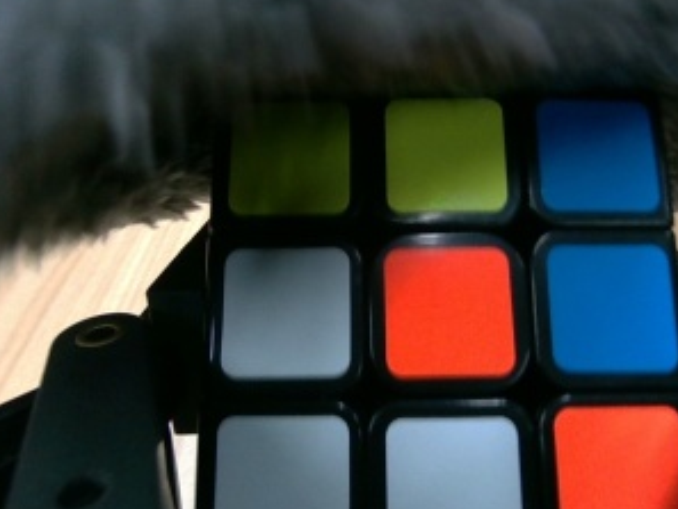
distance from camera to point (133, 272)? (in m) Roughly is fine. Just the number. Answer: 0.23
I wonder if point (336, 117) is further away from the camera than point (49, 336). True or false? Answer: False.
From this vantage point, how far off is point (549, 99)? (in m) Roughly is fine. Just the number. Answer: 0.07
Between point (42, 277) and point (430, 427), which is at greater depth? Answer: point (42, 277)
